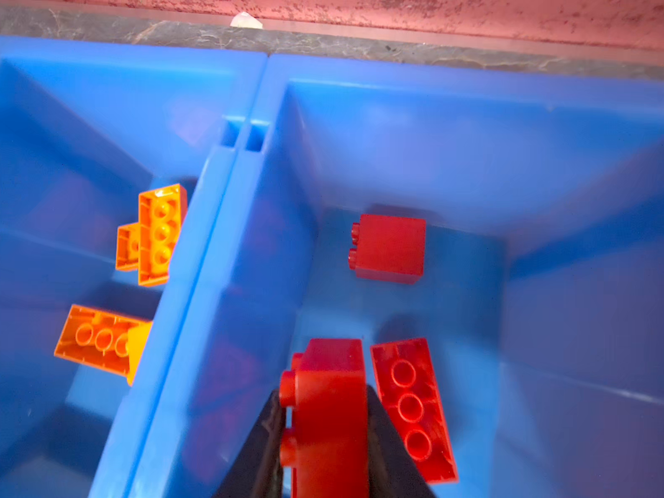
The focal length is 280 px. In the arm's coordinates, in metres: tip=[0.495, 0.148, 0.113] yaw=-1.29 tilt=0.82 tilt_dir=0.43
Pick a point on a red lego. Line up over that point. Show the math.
Red lego: pixel (329, 417)
Where the gripper would land: (314, 405)
Offset right in the image ≈ 0.007 m
Offset up in the image ≈ 0.000 m
Image right, in the arm's axes = (cos(yaw), sin(yaw)) = (cos(-1.29), sin(-1.29)) = (0.277, -0.961)
Image up, in the arm's axes = (-sin(yaw), cos(yaw)) = (0.961, 0.277)
Move = offset right × image right + offset up × image up = 0.007 × (0.277, -0.961) + 0.000 × (0.961, 0.277) = (0.002, -0.007) m
Target = tip + move = (0.495, 0.148) + (0.002, -0.007) = (0.497, 0.141) m
Distance to move = √(0.002² + (-0.007)²) = 0.007 m
Lined up before moving (within 0.02 m)? 0.007 < 0.02, so yes
